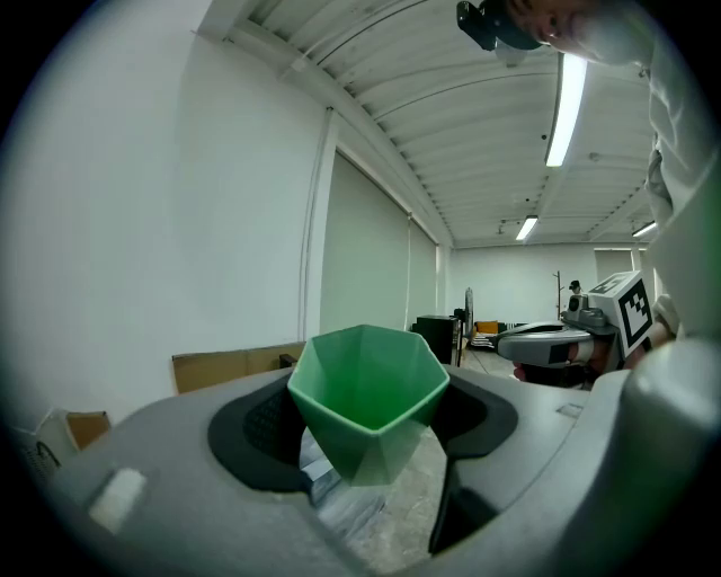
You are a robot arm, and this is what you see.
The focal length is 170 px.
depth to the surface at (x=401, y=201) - 2.1 m
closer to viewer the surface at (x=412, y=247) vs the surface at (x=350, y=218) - the surface at (x=350, y=218)
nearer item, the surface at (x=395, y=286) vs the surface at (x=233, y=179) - the surface at (x=233, y=179)
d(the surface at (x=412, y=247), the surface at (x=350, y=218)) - 1.5 m
